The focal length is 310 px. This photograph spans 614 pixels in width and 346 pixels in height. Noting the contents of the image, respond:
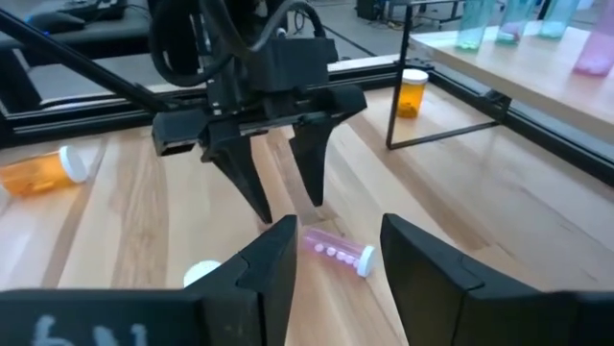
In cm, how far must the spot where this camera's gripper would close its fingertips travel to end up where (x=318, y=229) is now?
21.0

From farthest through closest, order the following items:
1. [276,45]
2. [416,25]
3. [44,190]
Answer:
[416,25], [44,190], [276,45]

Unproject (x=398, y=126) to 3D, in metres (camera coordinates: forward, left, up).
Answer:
(0.479, -0.135, 0.074)

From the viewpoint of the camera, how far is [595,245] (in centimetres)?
29.4

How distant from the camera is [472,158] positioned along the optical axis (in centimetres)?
41.1

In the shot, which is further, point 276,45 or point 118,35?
point 118,35

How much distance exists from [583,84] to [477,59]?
3.20 inches

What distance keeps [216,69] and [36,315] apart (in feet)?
0.723

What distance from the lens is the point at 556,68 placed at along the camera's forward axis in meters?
0.251

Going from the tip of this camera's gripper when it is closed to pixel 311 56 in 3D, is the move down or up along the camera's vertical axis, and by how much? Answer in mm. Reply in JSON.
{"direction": "up", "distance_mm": 98}

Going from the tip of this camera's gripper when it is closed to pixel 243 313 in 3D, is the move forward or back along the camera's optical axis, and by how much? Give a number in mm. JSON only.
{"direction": "back", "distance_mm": 60}

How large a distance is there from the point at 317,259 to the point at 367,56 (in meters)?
3.382

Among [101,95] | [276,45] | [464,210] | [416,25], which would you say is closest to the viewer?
[276,45]

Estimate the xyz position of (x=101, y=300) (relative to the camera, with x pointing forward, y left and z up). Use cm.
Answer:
(3.5, 2.4, -1.4)

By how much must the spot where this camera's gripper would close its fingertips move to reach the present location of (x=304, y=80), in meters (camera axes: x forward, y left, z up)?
(0.097, 0.015, 0.081)

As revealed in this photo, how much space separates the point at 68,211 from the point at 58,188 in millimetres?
54

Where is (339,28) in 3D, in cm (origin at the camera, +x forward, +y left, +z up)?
(419.5, -37.9, 197.9)

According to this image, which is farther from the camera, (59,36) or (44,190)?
(59,36)

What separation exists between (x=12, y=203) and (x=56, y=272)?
0.146 m

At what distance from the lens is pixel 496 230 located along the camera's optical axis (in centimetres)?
31.1

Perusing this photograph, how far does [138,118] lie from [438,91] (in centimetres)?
52.4

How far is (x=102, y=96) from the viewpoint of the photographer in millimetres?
535

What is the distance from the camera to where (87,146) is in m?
0.446

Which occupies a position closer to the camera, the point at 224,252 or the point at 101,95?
the point at 224,252

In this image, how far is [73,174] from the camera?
36.2cm

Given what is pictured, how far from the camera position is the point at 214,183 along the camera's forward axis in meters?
0.376

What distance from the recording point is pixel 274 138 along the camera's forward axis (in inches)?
17.93
